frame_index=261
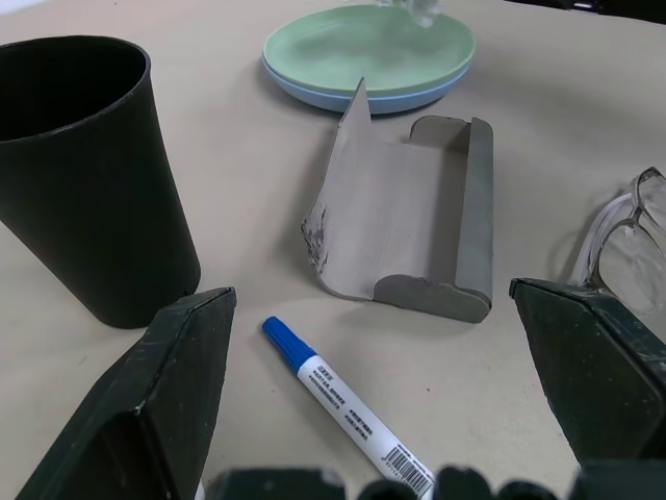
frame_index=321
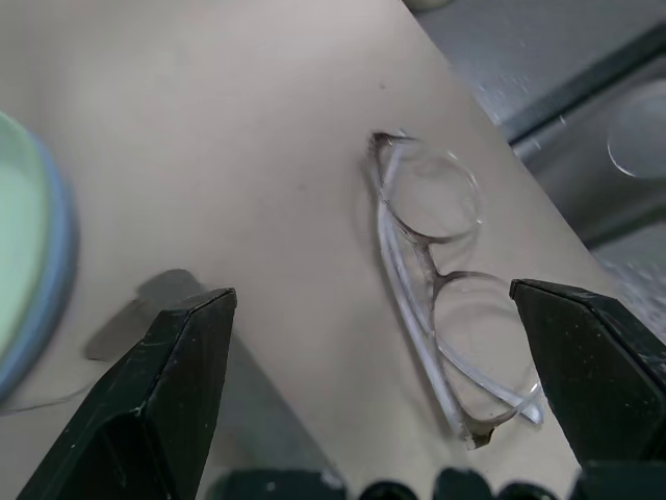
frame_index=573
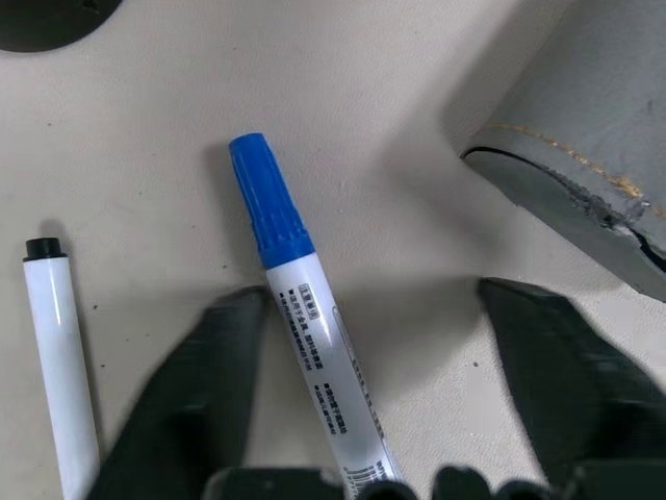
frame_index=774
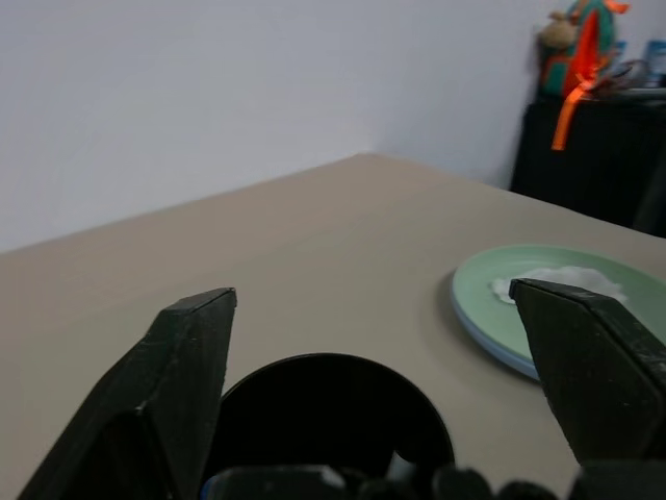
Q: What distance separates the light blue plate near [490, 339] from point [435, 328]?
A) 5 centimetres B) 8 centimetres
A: A
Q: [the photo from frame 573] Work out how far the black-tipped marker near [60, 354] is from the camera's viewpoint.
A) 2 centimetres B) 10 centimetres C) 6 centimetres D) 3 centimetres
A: B
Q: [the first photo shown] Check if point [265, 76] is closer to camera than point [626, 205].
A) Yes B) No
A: B
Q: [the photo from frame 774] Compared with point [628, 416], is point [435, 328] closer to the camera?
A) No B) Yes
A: A
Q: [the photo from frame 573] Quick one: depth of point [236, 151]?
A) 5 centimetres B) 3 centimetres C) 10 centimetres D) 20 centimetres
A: C
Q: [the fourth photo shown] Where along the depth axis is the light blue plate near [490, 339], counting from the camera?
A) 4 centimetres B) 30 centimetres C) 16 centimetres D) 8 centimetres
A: B
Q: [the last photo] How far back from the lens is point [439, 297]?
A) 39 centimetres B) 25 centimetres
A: A
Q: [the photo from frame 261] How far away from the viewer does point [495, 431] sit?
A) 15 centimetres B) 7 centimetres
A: A
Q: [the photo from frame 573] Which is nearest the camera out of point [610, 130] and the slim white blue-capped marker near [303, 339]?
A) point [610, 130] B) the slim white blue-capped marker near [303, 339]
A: A
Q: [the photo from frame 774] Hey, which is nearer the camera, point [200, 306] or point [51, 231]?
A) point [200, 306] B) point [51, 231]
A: A
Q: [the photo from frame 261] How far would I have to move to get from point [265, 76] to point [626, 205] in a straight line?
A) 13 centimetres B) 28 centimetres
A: B
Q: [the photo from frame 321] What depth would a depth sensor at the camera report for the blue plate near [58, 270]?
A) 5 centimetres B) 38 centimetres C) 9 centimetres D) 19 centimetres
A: D
